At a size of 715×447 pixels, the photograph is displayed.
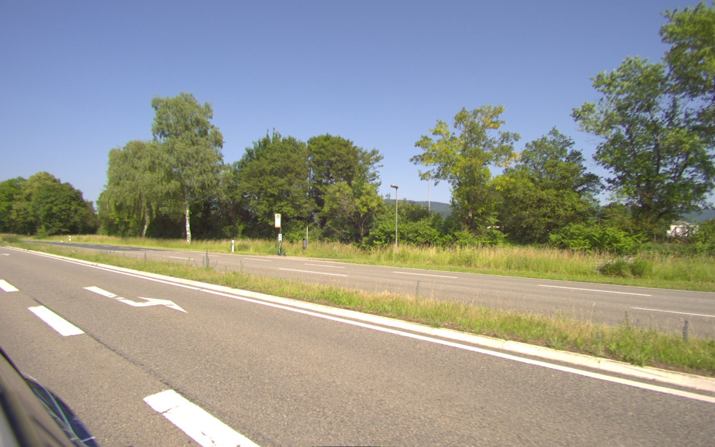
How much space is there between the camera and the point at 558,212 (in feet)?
97.7

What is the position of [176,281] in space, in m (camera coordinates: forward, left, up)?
(10.92, 5.16, -1.68)

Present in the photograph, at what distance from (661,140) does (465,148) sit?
1422 cm

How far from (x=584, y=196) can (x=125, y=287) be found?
29.5m

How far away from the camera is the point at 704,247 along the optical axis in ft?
70.7

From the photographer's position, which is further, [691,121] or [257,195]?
[257,195]

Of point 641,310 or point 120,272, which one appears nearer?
point 641,310

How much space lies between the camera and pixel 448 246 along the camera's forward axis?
1260 inches

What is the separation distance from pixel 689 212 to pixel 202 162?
1770 inches

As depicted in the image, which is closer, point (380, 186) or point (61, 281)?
point (61, 281)

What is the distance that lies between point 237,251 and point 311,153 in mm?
18378

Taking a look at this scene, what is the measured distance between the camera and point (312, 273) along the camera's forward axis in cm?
1614

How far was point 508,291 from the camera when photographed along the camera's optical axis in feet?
36.3

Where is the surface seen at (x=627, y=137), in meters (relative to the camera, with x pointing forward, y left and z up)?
(25.28, -18.74, 5.61)

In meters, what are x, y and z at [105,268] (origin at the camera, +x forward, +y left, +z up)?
(15.02, 9.97, -1.82)

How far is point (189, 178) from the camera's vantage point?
41666mm

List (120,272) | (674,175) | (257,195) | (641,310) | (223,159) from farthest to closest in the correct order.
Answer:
(223,159)
(257,195)
(674,175)
(120,272)
(641,310)

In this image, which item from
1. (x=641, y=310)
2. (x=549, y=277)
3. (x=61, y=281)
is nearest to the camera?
(x=641, y=310)

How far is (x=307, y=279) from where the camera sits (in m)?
12.9

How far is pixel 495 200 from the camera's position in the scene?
30.1 m

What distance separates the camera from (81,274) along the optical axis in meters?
13.6

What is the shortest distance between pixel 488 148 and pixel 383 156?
12.9 metres

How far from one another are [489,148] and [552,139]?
480 cm
